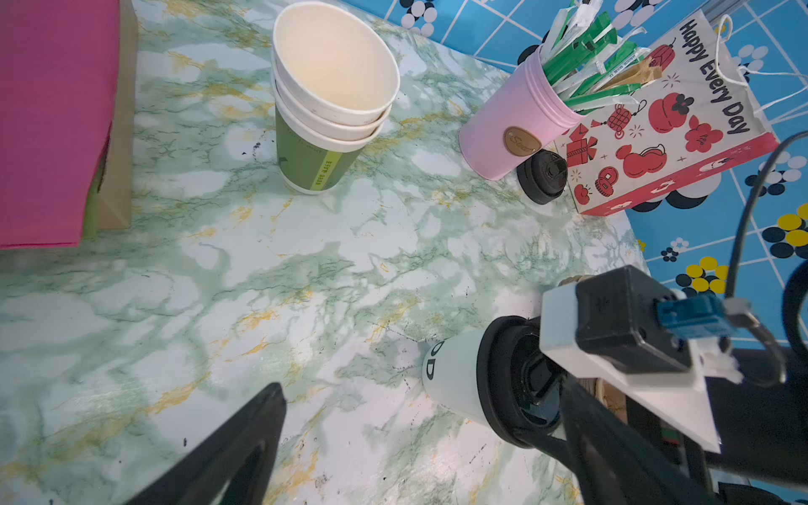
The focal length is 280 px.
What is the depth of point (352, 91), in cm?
25.5
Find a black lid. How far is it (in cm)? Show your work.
Position in the image: (543, 171)
Opposite edges: (524, 191), (565, 161)
Size in pixels = sqrt((565 - 524)^2 + (191 - 161)^2) = 51 px
True size ≈ 9.4 cm
Distance from the camera = focal length * true size / size in pixels = 280 * 9.4 / 51 = 51.6 cm
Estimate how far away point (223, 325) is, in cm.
23.2
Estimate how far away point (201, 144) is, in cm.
26.7
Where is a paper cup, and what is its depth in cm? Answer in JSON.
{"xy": [315, 158], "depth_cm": 23.6}
